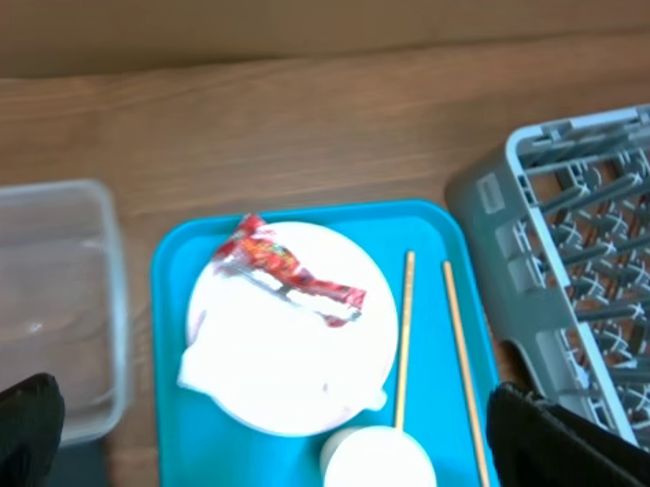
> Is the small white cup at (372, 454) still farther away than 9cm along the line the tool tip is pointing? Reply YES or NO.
YES.
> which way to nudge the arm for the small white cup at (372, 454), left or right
right
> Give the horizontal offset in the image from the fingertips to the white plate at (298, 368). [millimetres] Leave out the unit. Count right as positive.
19
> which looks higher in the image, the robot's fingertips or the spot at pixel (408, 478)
The robot's fingertips.
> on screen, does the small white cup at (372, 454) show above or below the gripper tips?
Below.
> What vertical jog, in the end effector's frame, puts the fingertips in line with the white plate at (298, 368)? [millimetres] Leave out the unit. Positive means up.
-207
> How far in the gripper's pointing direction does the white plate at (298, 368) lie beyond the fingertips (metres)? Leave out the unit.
0.240
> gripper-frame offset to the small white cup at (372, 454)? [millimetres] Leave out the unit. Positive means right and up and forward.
[66, -197, 141]
